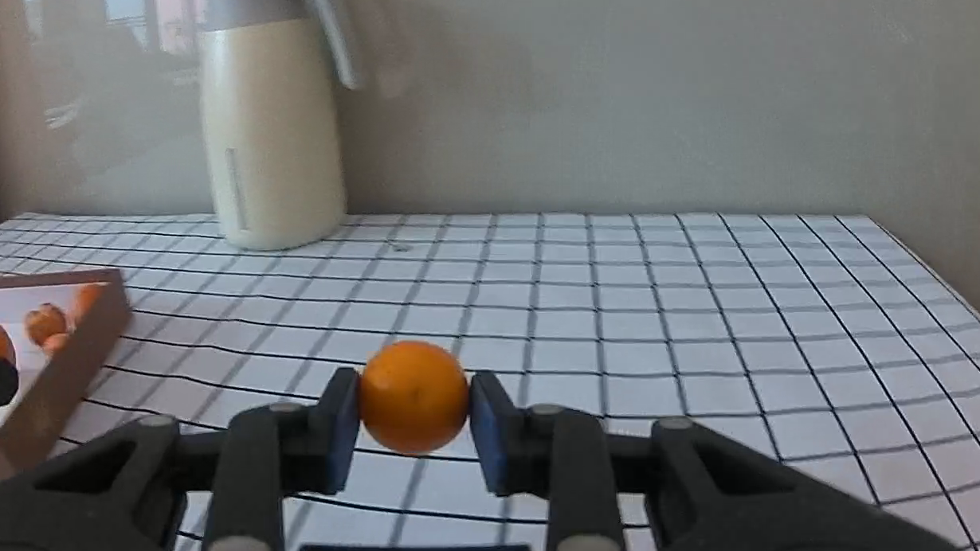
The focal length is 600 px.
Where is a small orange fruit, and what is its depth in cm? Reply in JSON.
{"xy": [414, 392], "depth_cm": 13.0}
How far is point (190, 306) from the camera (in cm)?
47.9
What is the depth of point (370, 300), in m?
0.465
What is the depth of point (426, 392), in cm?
13.0
